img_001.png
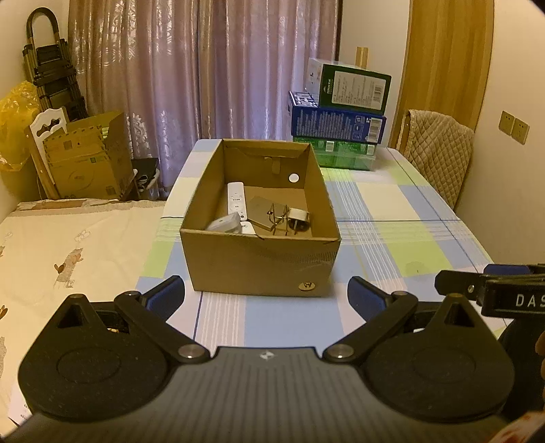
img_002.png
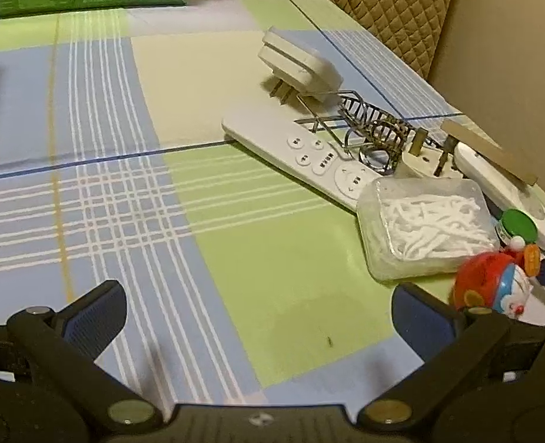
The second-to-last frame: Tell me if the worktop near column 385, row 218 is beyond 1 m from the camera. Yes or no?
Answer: no
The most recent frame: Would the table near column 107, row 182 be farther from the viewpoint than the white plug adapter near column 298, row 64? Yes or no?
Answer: no
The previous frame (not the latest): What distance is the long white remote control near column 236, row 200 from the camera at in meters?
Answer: That's 0.568 m.
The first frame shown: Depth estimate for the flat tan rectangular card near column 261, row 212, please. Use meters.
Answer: Depth: 0.559 m.
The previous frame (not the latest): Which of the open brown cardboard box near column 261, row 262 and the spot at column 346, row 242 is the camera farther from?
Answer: Looks like the spot at column 346, row 242.
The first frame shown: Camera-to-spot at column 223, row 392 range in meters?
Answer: The depth is 0.046 m.
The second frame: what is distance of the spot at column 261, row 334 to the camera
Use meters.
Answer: That's 0.219 m.
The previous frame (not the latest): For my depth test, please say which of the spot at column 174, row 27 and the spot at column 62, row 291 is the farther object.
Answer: The spot at column 174, row 27 is the more distant one.
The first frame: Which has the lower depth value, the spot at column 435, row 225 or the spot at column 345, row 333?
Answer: The spot at column 345, row 333, I think.
